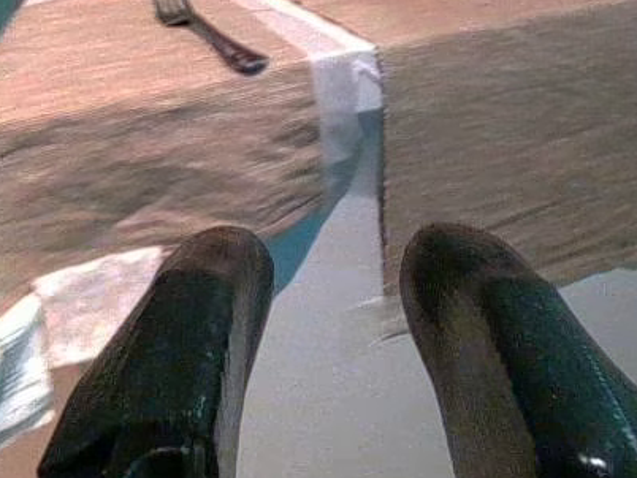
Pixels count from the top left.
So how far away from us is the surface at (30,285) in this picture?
about 31.9 centimeters
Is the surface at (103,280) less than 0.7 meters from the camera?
yes
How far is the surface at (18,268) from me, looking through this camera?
about 31.1 centimeters
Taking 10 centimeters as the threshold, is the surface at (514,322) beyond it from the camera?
no
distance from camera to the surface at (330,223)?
about 39.2 centimeters
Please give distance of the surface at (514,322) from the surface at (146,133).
about 26.8 centimeters
